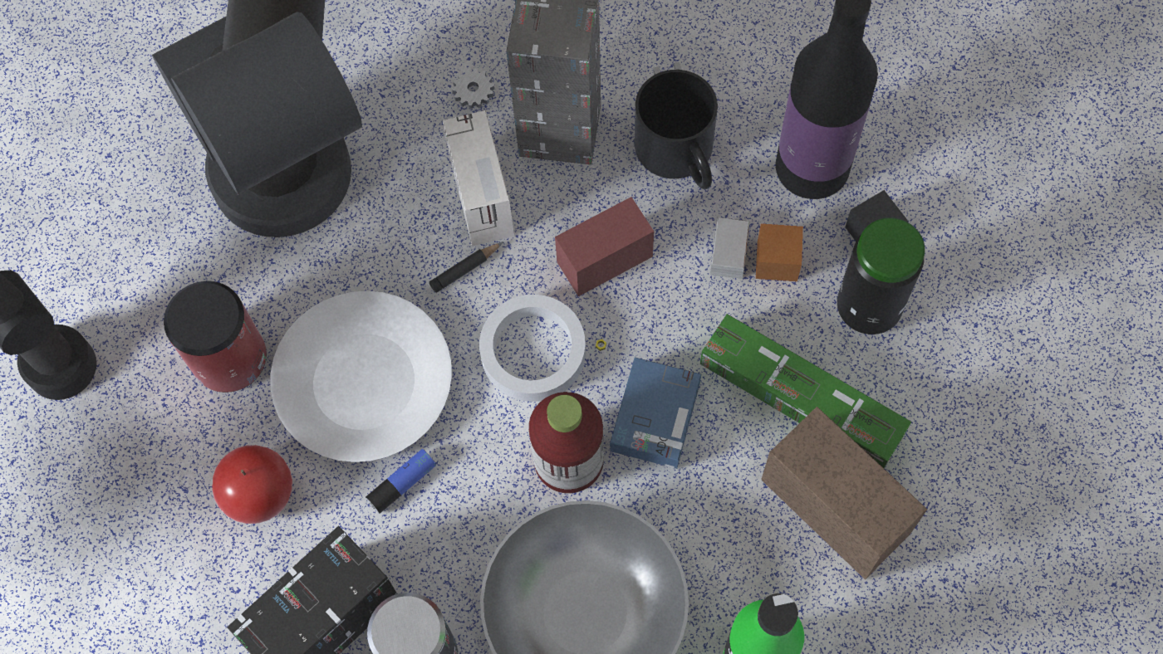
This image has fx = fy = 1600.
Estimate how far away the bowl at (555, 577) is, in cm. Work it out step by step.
Real size ≈ 18.0 cm
Edges: (484, 577), (684, 577)
Size in the image = 684 − 484 = 200 px
Depth = focal length × real size / size in the image = 1600 × 18.0 / 200 = 144.0 cm
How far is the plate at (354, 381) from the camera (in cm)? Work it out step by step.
Real size ≈ 17.3 cm
Edges: (296, 440), (424, 312)
Size in the image = √((424 − 296)² + (440 − 312)²) = 181 px
Depth = focal length × real size / size in the image = 1600 × 17.3 / 181 = 152.9 cm
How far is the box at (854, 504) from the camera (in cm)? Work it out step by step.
Real size ≈ 13.6 cm
Edges: (784, 437), (897, 546)
Size in the image = √((897 − 784)² + (546 − 437)²) = 157 px
Depth = focal length × real size / size in the image = 1600 × 13.6 / 157 = 138.6 cm
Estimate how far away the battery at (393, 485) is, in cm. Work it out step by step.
Real size ≈ 7.1 cm
Edges: (371, 505), (429, 456)
Size in the image = √((429 − 371)² + (505 − 456)²) = 76 px
Depth = focal length × real size / size in the image = 1600 × 7.1 / 76 = 149.5 cm
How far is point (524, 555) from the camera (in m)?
1.464
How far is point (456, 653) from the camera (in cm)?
143.9
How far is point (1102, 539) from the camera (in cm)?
148.3
